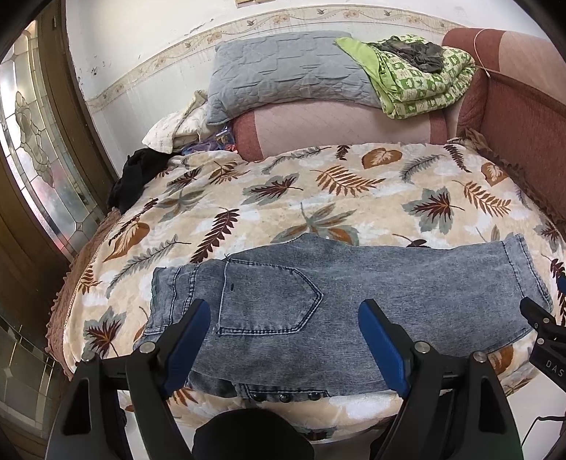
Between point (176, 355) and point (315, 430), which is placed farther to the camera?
point (315, 430)

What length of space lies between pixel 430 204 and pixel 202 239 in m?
0.491

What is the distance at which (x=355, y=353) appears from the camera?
0.721ft

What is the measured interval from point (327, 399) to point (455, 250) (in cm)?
29.3

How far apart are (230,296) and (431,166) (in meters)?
0.600

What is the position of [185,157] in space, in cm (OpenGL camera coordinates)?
(-36.7, 28.1, -76.5)

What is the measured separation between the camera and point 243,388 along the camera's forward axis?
206mm

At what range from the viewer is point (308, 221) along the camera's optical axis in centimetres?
43.6

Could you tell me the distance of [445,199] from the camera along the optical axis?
0.404 metres

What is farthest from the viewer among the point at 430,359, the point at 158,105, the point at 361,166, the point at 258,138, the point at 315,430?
the point at 158,105

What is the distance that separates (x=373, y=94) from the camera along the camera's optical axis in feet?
1.899

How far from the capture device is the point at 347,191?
1.601ft

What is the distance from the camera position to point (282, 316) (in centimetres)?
25.9

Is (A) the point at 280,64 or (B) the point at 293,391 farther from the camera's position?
(A) the point at 280,64

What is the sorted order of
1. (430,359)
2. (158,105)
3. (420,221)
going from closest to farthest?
(430,359) → (420,221) → (158,105)

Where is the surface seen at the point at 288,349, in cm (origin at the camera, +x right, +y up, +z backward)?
(0.6, -13.4, -22.8)

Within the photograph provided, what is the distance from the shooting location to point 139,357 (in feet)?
0.203

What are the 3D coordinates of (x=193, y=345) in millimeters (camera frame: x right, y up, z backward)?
(-41, -52, -87)

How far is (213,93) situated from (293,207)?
21.09 inches

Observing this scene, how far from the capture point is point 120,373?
5.4 centimetres

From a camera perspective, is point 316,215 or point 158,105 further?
point 158,105

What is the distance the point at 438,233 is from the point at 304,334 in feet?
0.989
